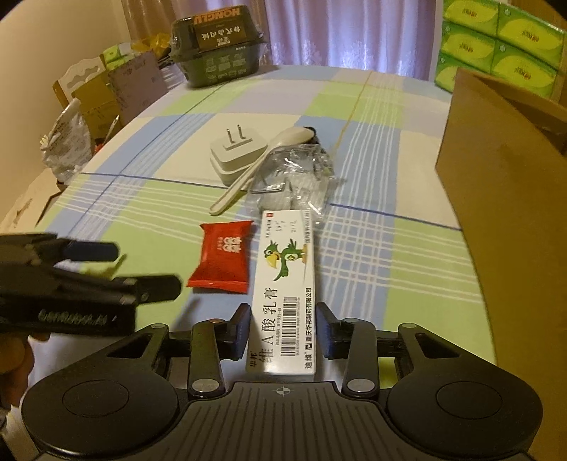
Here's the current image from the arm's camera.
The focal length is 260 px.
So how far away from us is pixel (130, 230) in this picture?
253 millimetres.
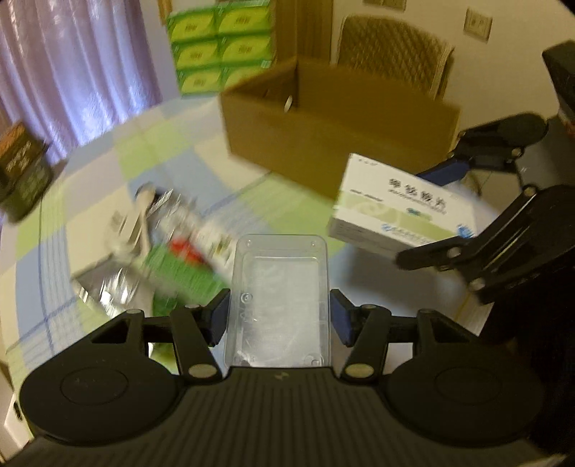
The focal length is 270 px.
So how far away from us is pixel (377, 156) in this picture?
279 millimetres.
